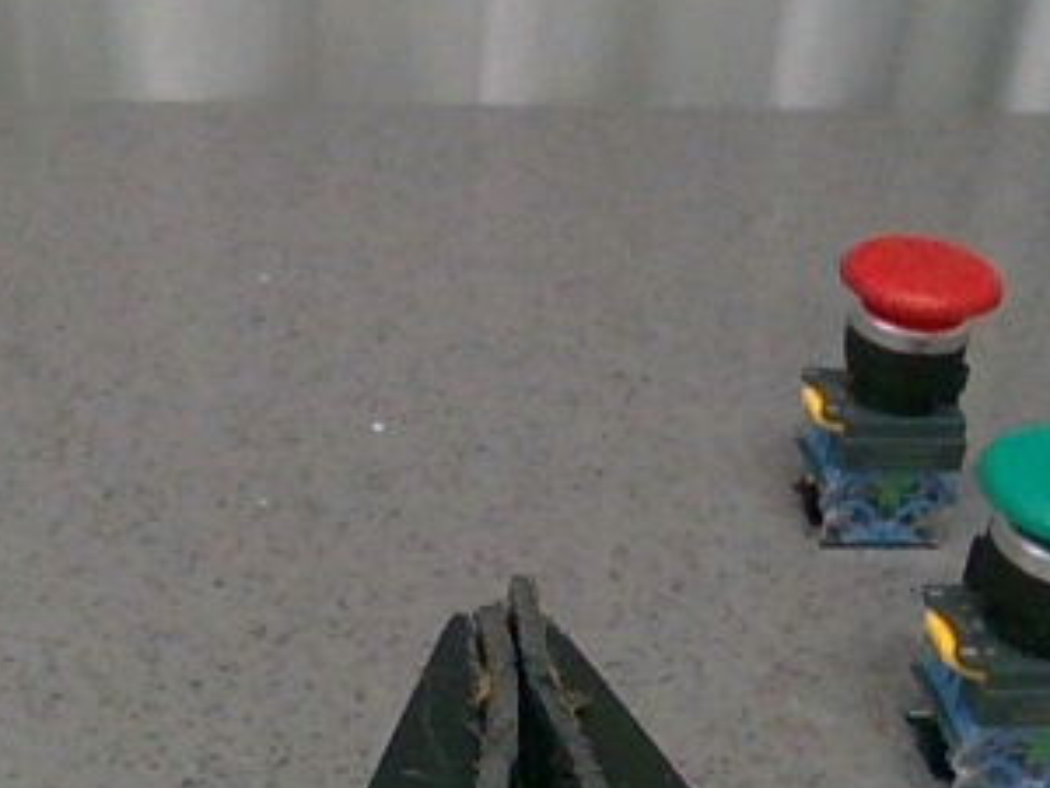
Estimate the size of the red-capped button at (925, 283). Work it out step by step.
True size ≈ 3.7 cm
Edges: (848, 283), (1002, 283)
Size in the image = 1002 - 848 = 154 px
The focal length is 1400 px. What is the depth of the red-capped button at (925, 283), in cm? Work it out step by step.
Depth = focal length × true size / size in the image = 1400 × 3.7 / 154 = 33.6 cm
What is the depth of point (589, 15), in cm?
65.7
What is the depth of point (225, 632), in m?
0.34
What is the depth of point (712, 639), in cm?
33.6
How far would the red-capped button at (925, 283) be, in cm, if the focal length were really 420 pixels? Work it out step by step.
Depth = focal length × true size / size in the image = 420 × 3.7 / 154 = 10.1 cm
